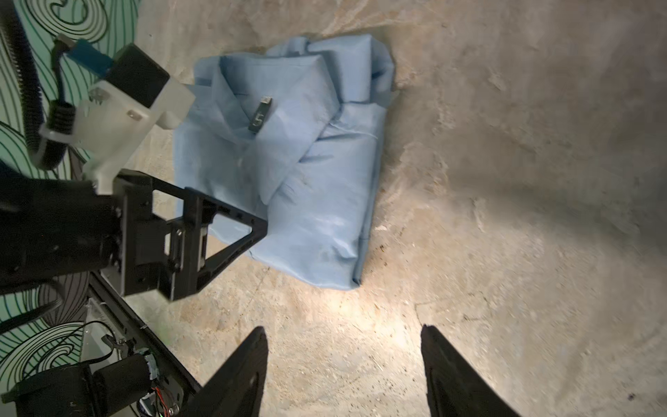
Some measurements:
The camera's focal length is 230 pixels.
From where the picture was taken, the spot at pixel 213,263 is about 17 centimeters away.
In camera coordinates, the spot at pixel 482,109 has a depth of 18 centimeters.
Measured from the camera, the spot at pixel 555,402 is 16 centimeters away.
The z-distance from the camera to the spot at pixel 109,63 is 15 centimeters.
